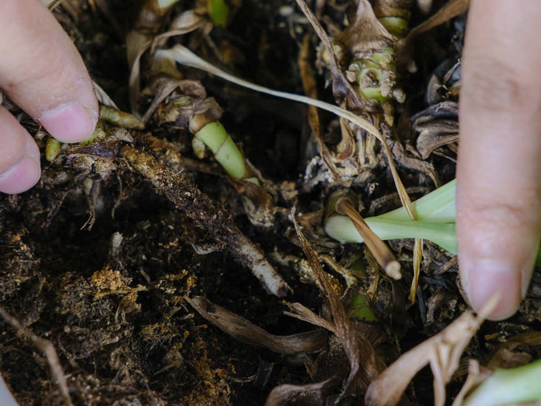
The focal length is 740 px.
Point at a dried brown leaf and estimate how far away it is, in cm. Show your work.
Pixel: (342, 322)
Edge pixels: (294, 218), (370, 379)
Size in the image = sqrt((370 - 294)**2 + (379 - 218)**2) = 178 px
Physical size ~ 3.8 cm
Depth = focal length * physical size / size in the image = 740 * 3.8 / 178 = 15.8 cm
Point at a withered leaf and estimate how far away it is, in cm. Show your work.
Pixel: (254, 330)
Edge pixels: (185, 299), (322, 347)
Size in the image = sqrt((322 - 185)**2 + (347 - 299)**2) = 145 px
Physical size ~ 3.3 cm
Depth = focal length * physical size / size in the image = 740 * 3.3 / 145 = 16.8 cm
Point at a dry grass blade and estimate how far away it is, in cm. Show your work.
Pixel: (334, 109)
Edge pixels: (160, 49), (410, 198)
Size in the image = sqrt((410 - 160)**2 + (198 - 49)**2) = 291 px
Physical size ~ 7.2 cm
Depth = focal length * physical size / size in the image = 740 * 7.2 / 291 = 18.3 cm
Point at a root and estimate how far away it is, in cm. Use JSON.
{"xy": [34, 340], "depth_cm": 14.3}
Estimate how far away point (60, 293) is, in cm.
16.0
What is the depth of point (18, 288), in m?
0.158
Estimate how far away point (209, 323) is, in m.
0.173
